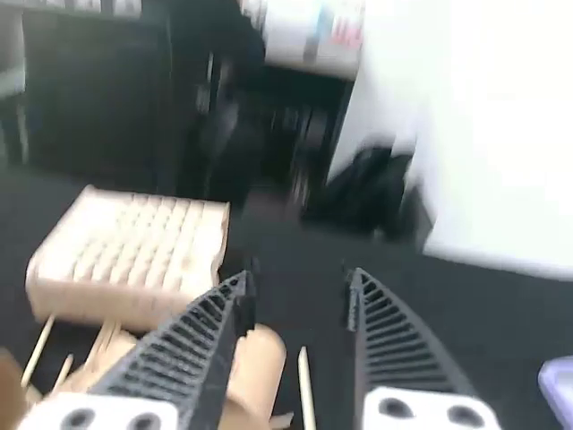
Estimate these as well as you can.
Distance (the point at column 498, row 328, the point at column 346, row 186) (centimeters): 94
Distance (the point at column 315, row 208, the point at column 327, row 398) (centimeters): 107
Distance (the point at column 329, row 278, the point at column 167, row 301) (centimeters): 18
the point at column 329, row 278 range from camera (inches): 18
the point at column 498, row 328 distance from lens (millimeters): 446
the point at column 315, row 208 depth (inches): 56
